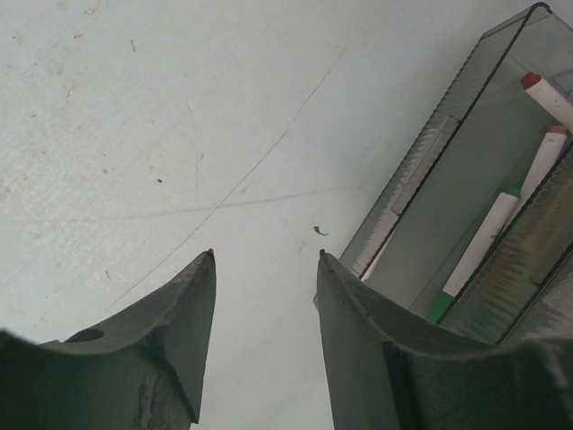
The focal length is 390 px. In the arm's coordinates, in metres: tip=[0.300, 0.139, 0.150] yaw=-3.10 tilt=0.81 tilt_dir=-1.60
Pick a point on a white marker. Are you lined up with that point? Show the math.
White marker: at (536, 85)
Going straight down, the gripper lands at: (252, 221)
Gap right in the picture ≈ 0.202 m
Gap up in the picture ≈ 0.099 m
Picture right, in the arm's axes = (cos(yaw), sin(yaw)) = (cos(-3.10), sin(-3.10)) = (-0.999, -0.042)
Picture up, in the arm's axes = (-sin(yaw), cos(yaw)) = (0.042, -0.999)
Move = gap right * picture right + gap up * picture up = 0.202 * (-0.999, -0.042) + 0.099 * (0.042, -0.999) = (-0.198, -0.107) m
Target = tip + move = (0.300, 0.139) + (-0.198, -0.107) = (0.102, 0.032) m
Distance to move = sqrt((-0.198)^2 + (-0.107)^2) = 0.225 m
Lined up (within 0.02 m)? 0.225 >= 0.02, so no
